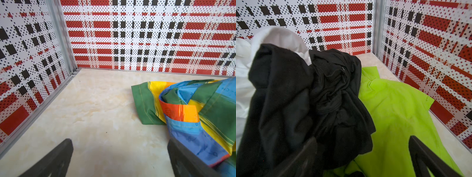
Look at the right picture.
Find the gripper-frame vertical offset from the pointing axis to the black cloth at 306,99. In millimetres, please.
=> Target offset 22 mm up.
Distance from the end of the fingers to the lime-green cloth at 396,110, please. In millimetres, please.
=> The lime-green cloth at 396,110 is 145 mm away.
So is the black cloth at 306,99 left of the fingers, or right of them?
=> Left!
If the gripper moves 70 mm in the direction it points, is it still short of the black cloth at 306,99, or not?
=> No
